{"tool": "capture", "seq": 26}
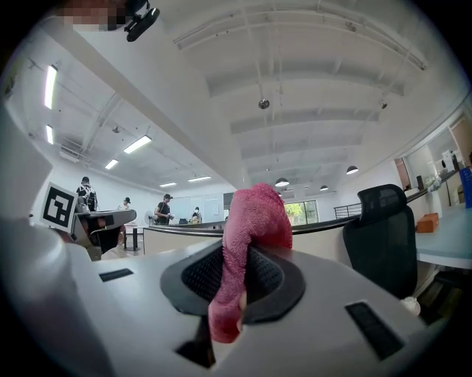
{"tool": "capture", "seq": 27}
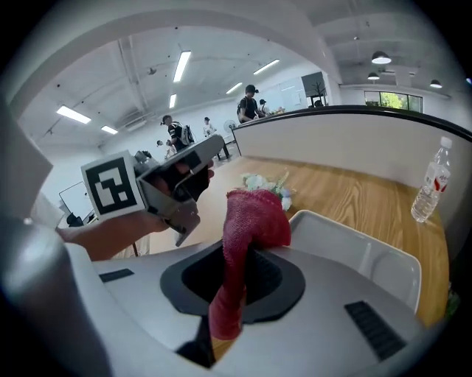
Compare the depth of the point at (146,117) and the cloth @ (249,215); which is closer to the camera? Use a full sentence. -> Of the two, the point at (146,117) and the cloth @ (249,215), the one nearest the camera is the cloth @ (249,215).
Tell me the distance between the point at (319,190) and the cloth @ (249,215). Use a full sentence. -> The direct distance between the point at (319,190) and the cloth @ (249,215) works out to 0.4 m.
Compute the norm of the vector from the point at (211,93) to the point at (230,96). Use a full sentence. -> Measured point to point, the point at (211,93) and the point at (230,96) are 1.0 m apart.
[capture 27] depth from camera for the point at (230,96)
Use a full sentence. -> The z-distance from the camera to the point at (230,96) is 5.0 m.
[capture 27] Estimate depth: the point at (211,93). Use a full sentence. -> Seen from the camera, the point at (211,93) lies at a depth of 4.7 m.
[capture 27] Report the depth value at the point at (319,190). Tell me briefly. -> The point at (319,190) sits 0.3 m from the camera.
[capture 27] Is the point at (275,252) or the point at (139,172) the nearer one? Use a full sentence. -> For the point at (275,252) versus the point at (139,172), closer to the camera is the point at (275,252).
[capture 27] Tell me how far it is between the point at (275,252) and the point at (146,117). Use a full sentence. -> Going straight from the point at (275,252) to the point at (146,117) covers 6.3 m.
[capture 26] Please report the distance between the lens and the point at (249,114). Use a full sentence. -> From the lens, the point at (249,114) is about 2.6 m away.
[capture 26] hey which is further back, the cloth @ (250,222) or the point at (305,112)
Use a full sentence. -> Between the cloth @ (250,222) and the point at (305,112), the more distant from the lens is the point at (305,112).
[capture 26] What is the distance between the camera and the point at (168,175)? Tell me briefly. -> The point at (168,175) sits 5.2 m from the camera.
